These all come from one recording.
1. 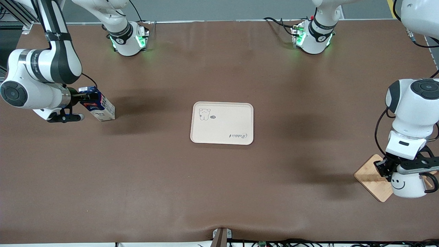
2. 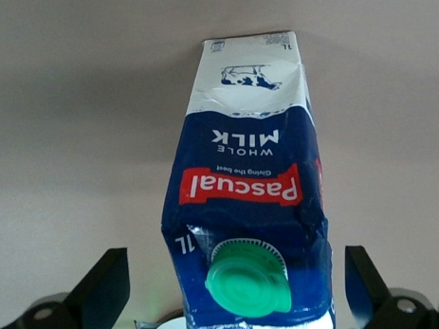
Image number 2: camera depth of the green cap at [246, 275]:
141 mm
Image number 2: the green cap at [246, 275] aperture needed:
32 mm
